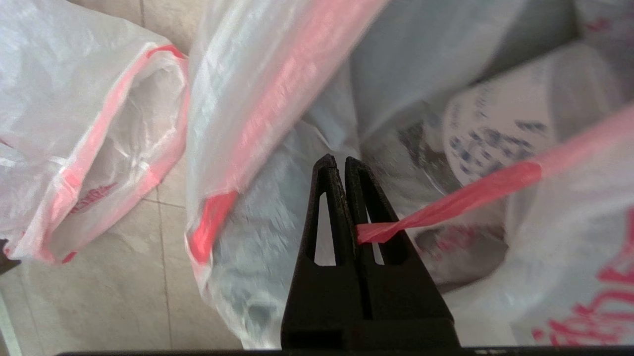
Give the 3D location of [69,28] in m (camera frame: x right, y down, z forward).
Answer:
(-0.233, -0.141, 0.293)

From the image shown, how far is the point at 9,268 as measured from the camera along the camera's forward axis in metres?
0.572

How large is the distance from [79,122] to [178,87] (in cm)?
11.7

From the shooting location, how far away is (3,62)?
0.920ft

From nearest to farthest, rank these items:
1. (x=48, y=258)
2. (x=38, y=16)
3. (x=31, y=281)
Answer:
(x=38, y=16)
(x=48, y=258)
(x=31, y=281)

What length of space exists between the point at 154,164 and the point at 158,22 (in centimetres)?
18.7

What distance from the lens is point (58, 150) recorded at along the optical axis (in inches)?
14.67

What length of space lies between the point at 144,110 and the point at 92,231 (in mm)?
231

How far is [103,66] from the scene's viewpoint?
1.089 feet

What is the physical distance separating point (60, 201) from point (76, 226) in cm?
7.6

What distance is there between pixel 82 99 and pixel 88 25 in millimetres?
80

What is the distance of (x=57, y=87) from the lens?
319mm

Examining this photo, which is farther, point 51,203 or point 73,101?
point 51,203

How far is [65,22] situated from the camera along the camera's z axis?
29.0 centimetres

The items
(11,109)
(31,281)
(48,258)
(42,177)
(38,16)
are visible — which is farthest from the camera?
(31,281)

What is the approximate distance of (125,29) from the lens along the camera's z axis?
33.3 cm

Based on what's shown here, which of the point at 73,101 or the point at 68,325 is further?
the point at 68,325

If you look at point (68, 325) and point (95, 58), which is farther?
point (68, 325)

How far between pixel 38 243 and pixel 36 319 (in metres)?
0.394

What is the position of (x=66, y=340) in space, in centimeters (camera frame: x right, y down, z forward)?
(-53.5, 34.7, 66.6)

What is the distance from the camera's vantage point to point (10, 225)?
1.245 feet

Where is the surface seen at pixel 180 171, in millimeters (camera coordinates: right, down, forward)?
(-200, -10, 460)

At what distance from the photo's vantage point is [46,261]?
1.416 feet
